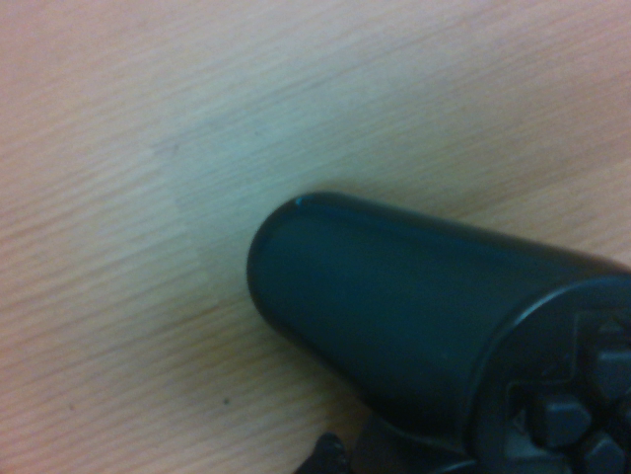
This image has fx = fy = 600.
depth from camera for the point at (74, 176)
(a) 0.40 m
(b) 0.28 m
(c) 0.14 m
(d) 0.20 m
c
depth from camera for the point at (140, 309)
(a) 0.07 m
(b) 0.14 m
b
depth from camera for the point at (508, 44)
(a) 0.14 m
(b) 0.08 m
a
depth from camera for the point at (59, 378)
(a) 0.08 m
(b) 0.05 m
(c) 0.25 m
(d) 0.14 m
d
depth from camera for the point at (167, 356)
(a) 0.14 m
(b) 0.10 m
a
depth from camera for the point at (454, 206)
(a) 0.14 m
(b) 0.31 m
a
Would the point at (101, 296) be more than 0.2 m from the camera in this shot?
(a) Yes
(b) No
b
